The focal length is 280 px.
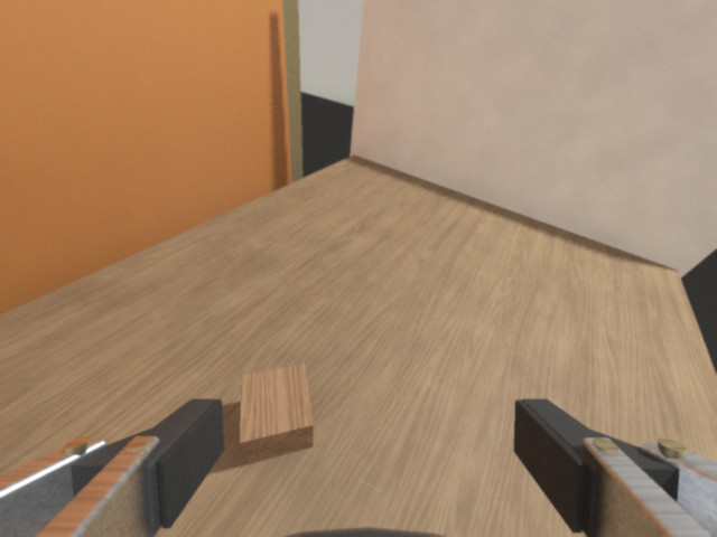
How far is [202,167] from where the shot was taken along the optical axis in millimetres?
612

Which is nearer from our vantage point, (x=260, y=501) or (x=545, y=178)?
(x=260, y=501)

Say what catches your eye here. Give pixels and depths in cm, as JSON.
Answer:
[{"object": "cube", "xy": [275, 413], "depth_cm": 19.1}]

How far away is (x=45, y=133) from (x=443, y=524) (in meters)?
0.651

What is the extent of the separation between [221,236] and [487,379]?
0.372 meters

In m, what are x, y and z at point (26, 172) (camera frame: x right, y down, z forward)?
(-0.469, -0.135, 0.401)

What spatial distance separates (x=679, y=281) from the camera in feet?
1.423

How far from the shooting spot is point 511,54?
431 mm

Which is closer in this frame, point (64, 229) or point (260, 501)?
point (260, 501)

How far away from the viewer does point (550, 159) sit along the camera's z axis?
472 millimetres

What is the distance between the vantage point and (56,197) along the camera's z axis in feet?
1.440

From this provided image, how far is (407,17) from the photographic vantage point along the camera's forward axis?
18.86 inches

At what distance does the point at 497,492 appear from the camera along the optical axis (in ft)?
0.689

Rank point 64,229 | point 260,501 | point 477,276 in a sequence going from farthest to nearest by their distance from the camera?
point 64,229 > point 477,276 > point 260,501

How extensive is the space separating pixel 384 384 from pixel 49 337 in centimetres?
31.1

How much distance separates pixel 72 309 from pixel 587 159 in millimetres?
700

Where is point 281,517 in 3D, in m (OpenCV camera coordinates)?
(-0.051, 0.164, 0.187)

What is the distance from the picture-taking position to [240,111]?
62.9 cm
